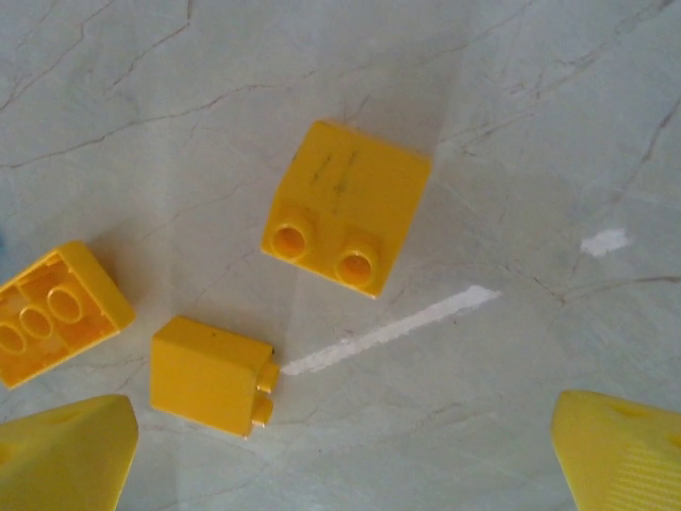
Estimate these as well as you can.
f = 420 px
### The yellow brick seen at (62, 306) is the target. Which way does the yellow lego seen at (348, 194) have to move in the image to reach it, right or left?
left

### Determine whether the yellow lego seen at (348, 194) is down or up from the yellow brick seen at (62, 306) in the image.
up

